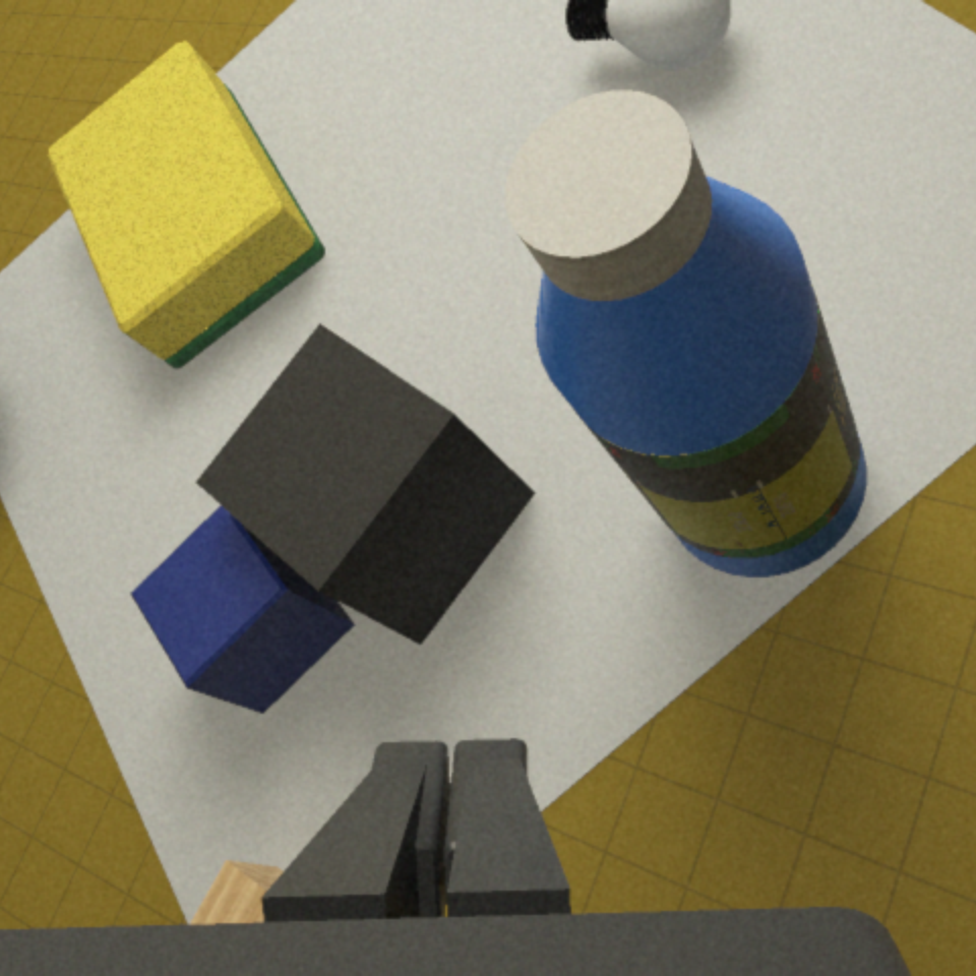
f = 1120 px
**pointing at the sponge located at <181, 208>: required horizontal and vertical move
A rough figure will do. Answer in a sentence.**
Lining up the fingers on the sponge located at <181, 208> means moving them 97 mm to the left and 69 mm up.

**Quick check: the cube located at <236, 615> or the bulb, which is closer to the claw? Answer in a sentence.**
If you compare the cube located at <236, 615> and the bulb, the one nearest the gripper jaws is the cube.

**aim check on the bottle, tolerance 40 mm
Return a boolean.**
false

